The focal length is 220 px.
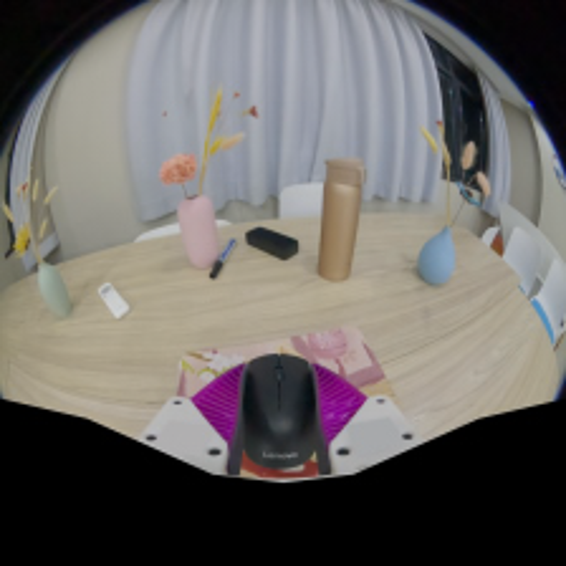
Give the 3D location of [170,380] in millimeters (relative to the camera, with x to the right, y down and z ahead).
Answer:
(-146, 127, 238)

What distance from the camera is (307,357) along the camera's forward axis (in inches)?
10.70

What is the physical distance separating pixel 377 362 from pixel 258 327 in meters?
0.17

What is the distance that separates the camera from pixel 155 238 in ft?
1.84

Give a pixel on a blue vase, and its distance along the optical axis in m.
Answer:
[438,256], 0.341 m

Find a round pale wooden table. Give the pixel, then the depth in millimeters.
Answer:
[178,342], 289 millimeters

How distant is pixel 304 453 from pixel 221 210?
3.381 feet

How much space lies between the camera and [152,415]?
0.19 meters

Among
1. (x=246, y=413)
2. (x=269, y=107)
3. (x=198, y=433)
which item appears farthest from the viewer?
(x=269, y=107)

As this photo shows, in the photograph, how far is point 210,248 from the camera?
413mm

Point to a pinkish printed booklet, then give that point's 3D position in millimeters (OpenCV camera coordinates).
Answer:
[339,355], at (74, 95, 272)

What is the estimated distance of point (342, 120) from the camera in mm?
779

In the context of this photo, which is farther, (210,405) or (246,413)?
(246,413)

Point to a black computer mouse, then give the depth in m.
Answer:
[279, 418], 0.102 m

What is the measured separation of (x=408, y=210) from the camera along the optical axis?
1244 mm

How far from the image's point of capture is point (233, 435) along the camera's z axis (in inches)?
2.87

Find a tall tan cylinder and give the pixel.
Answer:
(339, 218)

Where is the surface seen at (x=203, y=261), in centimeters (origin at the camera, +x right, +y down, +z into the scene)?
(-15.9, -4.1, 41.9)

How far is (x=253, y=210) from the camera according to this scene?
1032 mm

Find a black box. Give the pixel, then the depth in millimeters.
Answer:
[271, 243], 459 millimeters

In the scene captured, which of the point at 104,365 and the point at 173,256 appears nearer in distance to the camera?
the point at 104,365

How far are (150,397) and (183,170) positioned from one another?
0.33 meters

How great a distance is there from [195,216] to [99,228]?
94.6 centimetres
